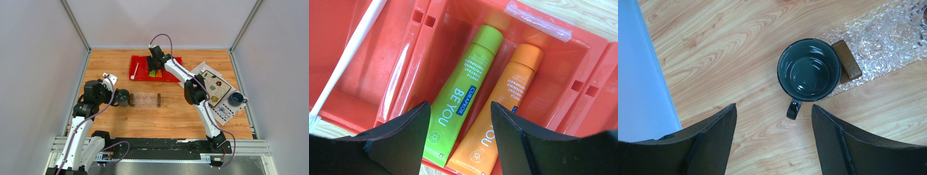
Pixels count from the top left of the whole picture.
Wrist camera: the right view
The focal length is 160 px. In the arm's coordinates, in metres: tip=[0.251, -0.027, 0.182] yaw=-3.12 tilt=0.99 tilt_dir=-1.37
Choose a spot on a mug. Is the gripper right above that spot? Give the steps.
Mug: at (809, 69)
Going straight down, the gripper lands at: (790, 104)
Gap right in the image ~ 0.025 m
Gap up in the image ~ 0.067 m
Image right, in the arm's axes = (cos(yaw), sin(yaw)) = (cos(-3.12), sin(-3.12)) = (-1.000, -0.022)
Image up, in the arm's axes = (-sin(yaw), cos(yaw)) = (0.022, -1.000)
Move = gap right * image right + gap up * image up = 0.025 * (-1.000, -0.022) + 0.067 * (0.022, -1.000) = (-0.024, -0.068) m
New position = tip + move = (0.251, -0.027) + (-0.024, -0.068) = (0.227, -0.095) m
Distance to move = sqrt((-0.024)**2 + (-0.068)**2) = 0.072 m
Lined up (within 0.02 m)? 0.072 >= 0.02, so no
